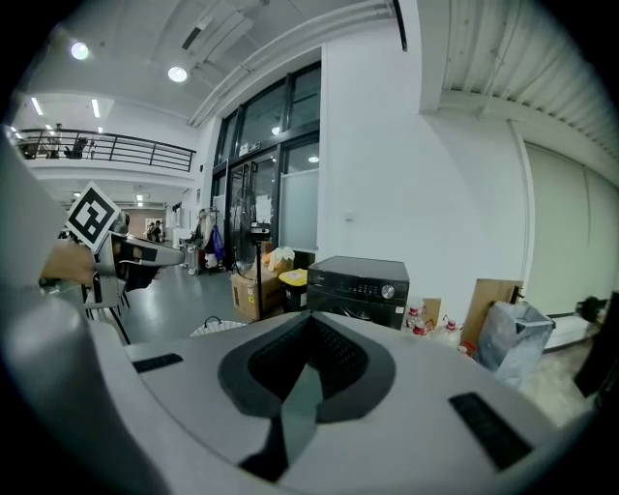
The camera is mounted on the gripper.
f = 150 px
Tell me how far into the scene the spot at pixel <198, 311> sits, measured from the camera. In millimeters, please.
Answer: 1526 millimeters
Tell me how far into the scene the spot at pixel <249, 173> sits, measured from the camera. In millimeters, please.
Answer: 2735 millimeters
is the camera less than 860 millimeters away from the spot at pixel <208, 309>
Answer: Nope
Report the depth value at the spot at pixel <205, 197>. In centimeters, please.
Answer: 350.7 centimeters
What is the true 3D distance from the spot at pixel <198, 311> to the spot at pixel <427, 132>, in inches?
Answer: 131.7 inches
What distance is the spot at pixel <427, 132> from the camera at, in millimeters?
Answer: 1024 millimeters
